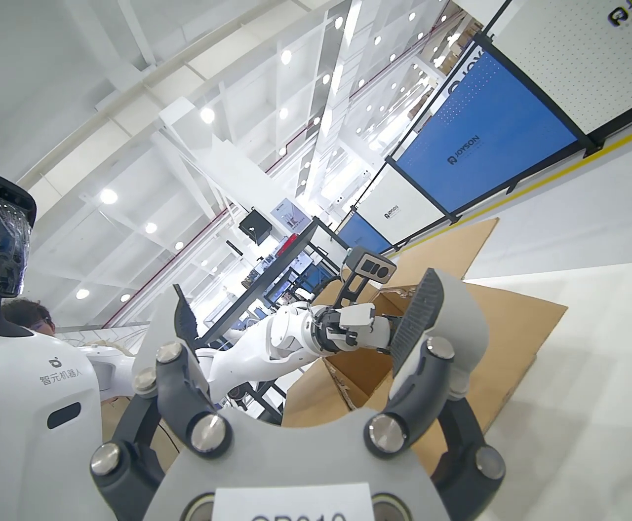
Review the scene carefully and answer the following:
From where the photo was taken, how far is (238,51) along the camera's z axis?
11.057 feet

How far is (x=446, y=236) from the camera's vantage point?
44.0cm

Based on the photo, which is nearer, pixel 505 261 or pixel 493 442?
pixel 493 442

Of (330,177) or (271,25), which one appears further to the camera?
(330,177)

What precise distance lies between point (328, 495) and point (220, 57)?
185.57 inches

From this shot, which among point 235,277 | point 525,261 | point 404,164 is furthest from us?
point 235,277

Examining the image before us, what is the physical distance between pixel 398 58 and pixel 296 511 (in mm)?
7185

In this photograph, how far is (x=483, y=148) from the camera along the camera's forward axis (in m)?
2.15

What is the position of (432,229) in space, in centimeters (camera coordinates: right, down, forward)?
(175.5, -43.8, 329.4)

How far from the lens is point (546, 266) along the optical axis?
4.058ft

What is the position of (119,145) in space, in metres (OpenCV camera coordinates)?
(-2.699, -1.669, 3.279)

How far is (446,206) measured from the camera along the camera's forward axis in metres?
2.98

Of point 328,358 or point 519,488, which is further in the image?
point 328,358

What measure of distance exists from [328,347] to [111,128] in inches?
180.76

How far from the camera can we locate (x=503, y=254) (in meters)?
1.64

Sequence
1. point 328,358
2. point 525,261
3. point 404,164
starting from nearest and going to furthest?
point 328,358 → point 525,261 → point 404,164

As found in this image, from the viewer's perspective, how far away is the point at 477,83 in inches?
69.67

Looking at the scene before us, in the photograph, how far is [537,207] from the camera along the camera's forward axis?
166.8cm

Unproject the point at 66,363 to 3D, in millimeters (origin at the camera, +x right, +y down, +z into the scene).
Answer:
(-394, 167, 371)

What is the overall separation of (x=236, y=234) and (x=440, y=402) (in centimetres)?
586.0

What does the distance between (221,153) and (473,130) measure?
12.033 ft

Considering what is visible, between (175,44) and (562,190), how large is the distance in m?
4.91

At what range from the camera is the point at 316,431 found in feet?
0.20
